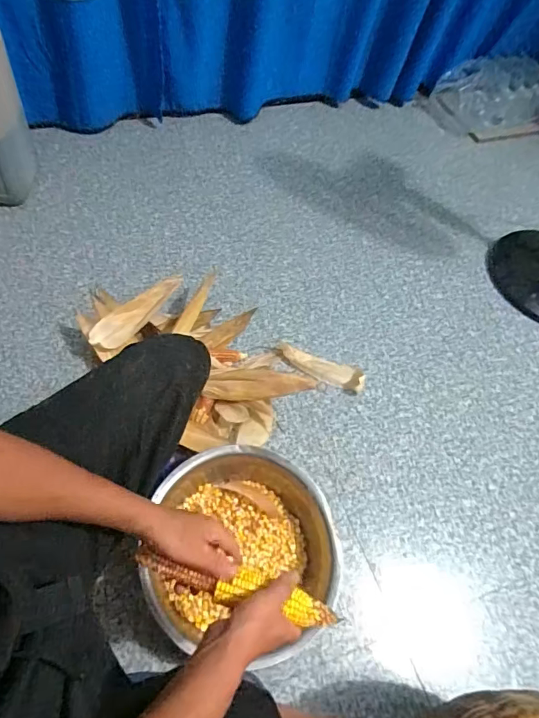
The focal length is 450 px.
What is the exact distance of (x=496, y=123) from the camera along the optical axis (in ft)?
5.249

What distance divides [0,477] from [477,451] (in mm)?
956

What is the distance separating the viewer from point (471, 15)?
144.4cm

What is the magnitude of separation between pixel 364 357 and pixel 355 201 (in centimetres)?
53.1

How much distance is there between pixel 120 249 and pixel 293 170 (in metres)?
0.614

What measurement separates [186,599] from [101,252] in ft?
2.711

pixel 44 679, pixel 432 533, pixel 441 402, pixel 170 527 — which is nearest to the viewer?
pixel 44 679

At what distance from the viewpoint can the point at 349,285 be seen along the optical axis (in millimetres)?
1222

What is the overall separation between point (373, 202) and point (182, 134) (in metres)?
0.629

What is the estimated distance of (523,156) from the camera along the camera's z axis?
1.576 m

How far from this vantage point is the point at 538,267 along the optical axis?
1400mm

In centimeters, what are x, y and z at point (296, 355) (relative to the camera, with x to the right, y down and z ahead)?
(5.5, -1.0, 107.2)

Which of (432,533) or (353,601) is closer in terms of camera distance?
(353,601)

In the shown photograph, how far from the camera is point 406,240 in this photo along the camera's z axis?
1.335m

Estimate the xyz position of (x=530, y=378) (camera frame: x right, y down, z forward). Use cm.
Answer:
(61.2, 4.5, 116.3)

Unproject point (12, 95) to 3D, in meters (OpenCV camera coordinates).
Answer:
(-0.580, -0.594, 0.942)

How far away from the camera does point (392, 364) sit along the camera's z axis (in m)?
1.126

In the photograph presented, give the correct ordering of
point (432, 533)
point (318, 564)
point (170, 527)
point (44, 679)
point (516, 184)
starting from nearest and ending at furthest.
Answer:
point (44, 679)
point (170, 527)
point (318, 564)
point (432, 533)
point (516, 184)

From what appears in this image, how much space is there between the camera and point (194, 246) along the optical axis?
46.42 inches

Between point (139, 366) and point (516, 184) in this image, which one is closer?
point (139, 366)

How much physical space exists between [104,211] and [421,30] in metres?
1.114

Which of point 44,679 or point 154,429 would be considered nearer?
point 44,679

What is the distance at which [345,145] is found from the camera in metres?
1.479
